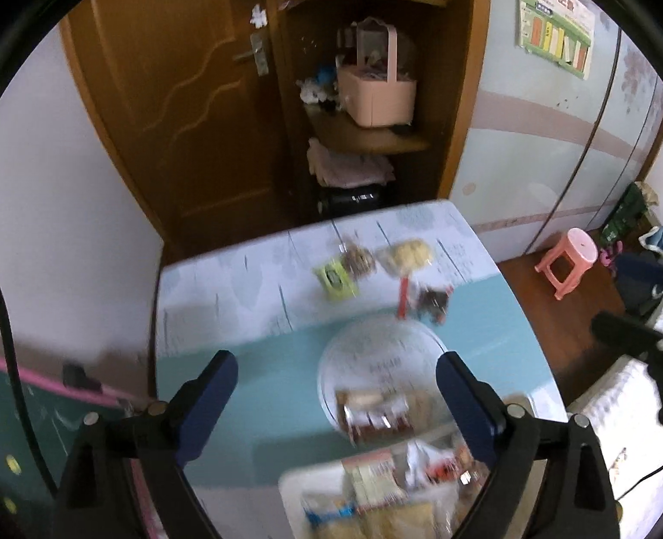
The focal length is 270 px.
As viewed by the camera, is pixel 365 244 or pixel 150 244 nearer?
pixel 365 244

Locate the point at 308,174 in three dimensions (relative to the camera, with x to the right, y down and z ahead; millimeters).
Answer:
(-116, -476, 1270)

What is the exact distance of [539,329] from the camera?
1.015 m

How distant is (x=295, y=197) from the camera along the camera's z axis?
1.420 meters

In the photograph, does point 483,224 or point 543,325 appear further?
point 543,325

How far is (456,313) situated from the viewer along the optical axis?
0.402 m

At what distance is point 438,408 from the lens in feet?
1.046

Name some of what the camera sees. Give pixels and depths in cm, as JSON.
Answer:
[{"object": "pale yellow bag", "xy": [406, 257], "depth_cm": 43.0}, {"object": "green packet", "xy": [335, 281], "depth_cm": 43.0}, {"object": "table", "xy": [248, 378], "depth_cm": 36.3}, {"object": "white tray", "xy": [292, 486], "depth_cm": 23.0}]

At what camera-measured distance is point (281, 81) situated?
865 millimetres

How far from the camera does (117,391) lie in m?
0.417

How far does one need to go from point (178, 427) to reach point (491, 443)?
0.317ft

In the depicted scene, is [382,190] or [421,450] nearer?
[421,450]

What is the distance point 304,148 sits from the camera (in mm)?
1152

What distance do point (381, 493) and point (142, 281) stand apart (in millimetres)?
1331

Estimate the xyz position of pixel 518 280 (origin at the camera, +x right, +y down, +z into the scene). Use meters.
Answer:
(1.017, 0.046, 1.181)

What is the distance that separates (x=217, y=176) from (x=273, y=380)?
3.733ft

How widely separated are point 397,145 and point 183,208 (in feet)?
3.795

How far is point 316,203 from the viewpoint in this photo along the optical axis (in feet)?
4.670
